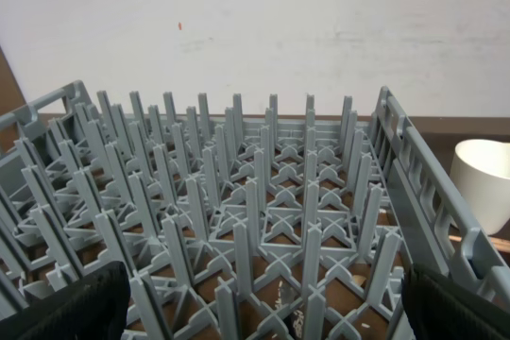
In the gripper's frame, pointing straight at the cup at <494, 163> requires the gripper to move down.
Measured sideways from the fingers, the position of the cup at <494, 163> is 24.6 centimetres right.
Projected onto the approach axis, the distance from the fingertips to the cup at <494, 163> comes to 22.8 centimetres.
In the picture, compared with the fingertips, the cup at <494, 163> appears higher.
